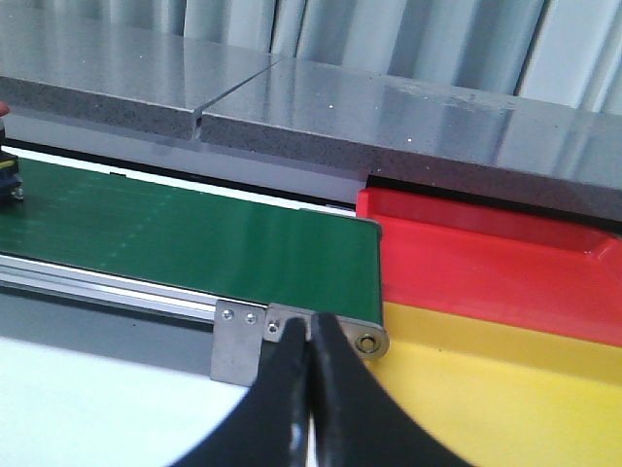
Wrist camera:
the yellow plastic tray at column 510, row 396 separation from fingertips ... 30.5 cm.
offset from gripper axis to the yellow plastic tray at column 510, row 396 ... Right 14.8 cm and down 17.9 cm.
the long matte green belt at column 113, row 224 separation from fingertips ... 29.9 cm.
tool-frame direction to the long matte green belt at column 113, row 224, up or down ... Down.
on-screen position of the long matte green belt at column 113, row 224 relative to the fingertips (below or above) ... Above.
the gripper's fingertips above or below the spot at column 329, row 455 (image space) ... Above.
